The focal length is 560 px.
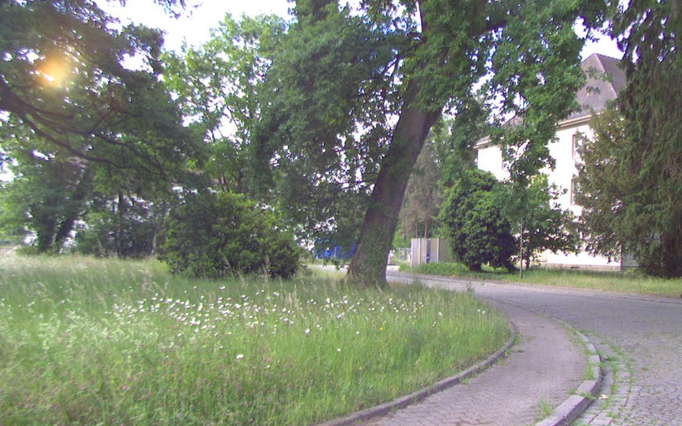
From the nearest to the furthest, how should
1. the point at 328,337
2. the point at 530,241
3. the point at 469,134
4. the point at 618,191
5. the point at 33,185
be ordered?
the point at 328,337 → the point at 469,134 → the point at 618,191 → the point at 530,241 → the point at 33,185

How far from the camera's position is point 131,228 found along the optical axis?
3941 cm

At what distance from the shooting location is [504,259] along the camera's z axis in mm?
34753

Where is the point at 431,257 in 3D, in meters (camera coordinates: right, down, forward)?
(7.37, 3.49, 45.27)

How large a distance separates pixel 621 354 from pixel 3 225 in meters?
44.6

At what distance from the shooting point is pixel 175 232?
2370 centimetres

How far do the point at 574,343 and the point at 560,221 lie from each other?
87.7 feet

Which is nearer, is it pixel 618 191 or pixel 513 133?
pixel 513 133

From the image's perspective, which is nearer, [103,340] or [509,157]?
[103,340]

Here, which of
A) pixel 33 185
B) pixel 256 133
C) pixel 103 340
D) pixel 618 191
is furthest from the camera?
pixel 33 185

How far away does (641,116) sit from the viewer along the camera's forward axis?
1107 inches

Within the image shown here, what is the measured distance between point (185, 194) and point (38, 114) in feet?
19.9

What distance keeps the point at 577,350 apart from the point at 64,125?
1986cm

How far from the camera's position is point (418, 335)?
6.93 meters

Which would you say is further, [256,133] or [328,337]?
[256,133]

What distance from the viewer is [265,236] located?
24.2m

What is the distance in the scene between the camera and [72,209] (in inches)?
1606

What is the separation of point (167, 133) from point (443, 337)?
1351cm

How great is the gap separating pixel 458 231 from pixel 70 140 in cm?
2253

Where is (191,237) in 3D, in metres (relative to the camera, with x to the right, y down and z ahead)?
(-5.89, 0.96, 22.31)

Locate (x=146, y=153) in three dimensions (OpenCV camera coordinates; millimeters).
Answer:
(-7827, -2254, 22999)

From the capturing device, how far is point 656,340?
1030 centimetres

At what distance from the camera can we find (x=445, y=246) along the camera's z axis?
44.7 metres
